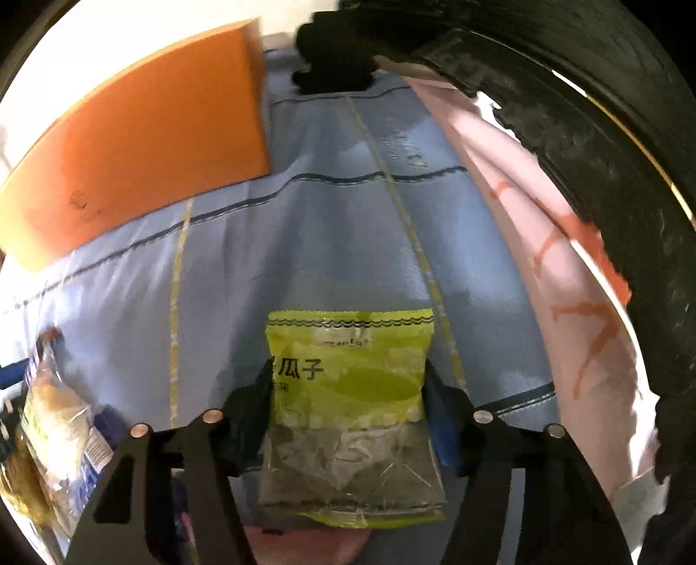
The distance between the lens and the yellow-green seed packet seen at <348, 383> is 92 millimetres.
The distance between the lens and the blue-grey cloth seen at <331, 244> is 126 millimetres.
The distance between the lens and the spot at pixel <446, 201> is 144 millimetres.
